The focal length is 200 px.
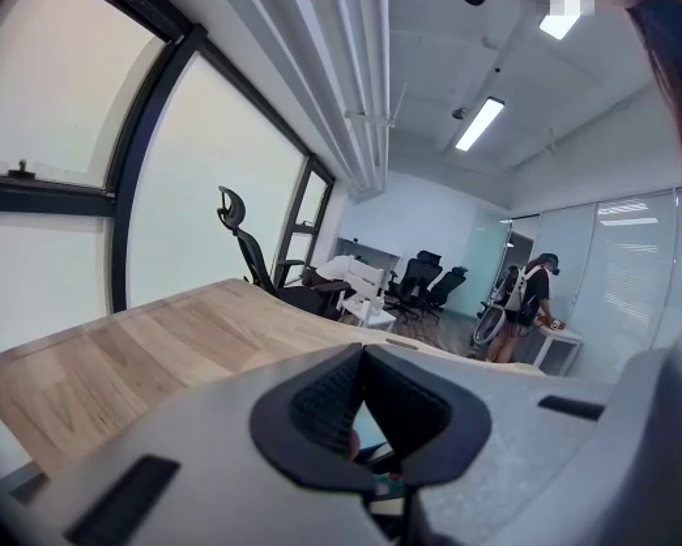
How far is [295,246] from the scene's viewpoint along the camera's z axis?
8.889ft

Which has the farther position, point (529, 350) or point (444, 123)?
point (444, 123)

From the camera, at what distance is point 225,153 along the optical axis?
1.071 m

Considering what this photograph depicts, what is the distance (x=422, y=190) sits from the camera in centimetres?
345.1

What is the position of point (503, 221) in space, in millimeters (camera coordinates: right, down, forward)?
(3326, -992, 3146)

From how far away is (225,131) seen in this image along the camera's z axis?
38.47 inches

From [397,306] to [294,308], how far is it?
106.62 inches

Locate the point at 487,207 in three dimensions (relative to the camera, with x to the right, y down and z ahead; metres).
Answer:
(2.980, -1.292, 3.197)

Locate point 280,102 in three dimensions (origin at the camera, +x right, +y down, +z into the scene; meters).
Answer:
(-0.461, -1.176, 1.062)

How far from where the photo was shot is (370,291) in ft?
4.813

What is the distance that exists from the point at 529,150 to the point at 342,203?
11.681ft

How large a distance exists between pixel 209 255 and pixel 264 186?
770 millimetres

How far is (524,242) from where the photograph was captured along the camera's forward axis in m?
2.653

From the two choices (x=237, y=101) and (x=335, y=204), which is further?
(x=335, y=204)

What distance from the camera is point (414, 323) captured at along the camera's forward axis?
2970 millimetres

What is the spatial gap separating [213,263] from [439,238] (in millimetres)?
3608

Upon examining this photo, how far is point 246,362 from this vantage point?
396 millimetres

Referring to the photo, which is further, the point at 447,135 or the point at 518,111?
the point at 447,135

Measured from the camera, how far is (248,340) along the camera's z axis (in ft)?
1.527

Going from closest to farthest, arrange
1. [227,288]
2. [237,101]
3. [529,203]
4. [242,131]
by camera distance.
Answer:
[227,288]
[237,101]
[242,131]
[529,203]

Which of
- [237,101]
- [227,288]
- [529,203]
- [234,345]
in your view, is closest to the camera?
[234,345]

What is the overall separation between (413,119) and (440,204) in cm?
170.7

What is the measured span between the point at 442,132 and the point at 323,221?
2784 mm
